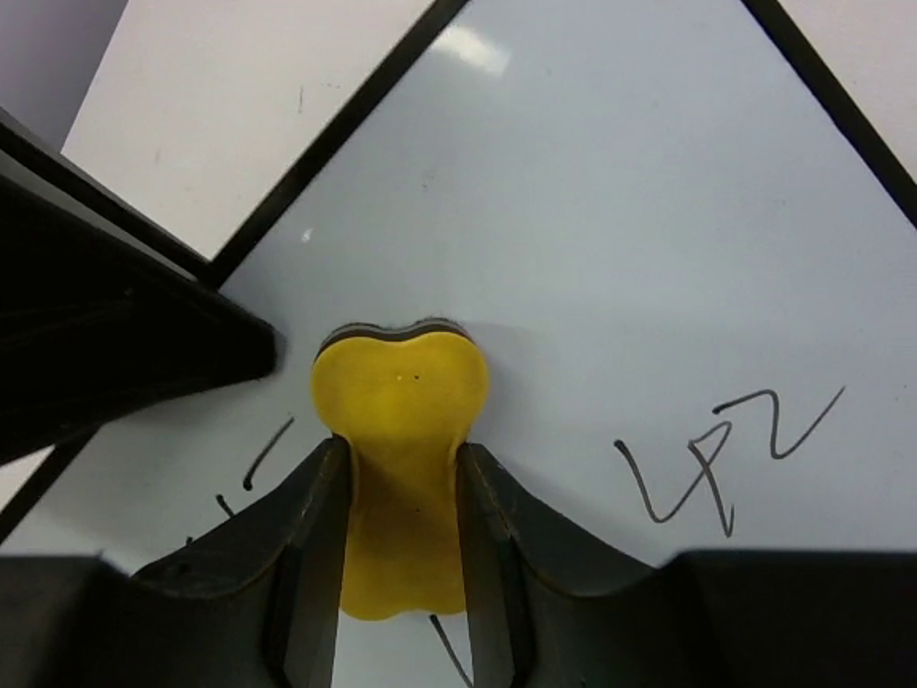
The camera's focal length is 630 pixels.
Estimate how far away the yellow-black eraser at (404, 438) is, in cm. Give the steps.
Actual span ≈ 6.7 cm
Endpoints: (395, 330), (420, 610)
Span in pixels = sqrt((420 - 395)^2 + (610 - 330)^2) = 281 px
Distance = focal length * actual span / span in pixels = 630 * 6.7 / 281 = 15.0 cm
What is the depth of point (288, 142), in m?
0.343
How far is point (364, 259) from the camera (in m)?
0.150
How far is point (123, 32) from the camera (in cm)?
43.2
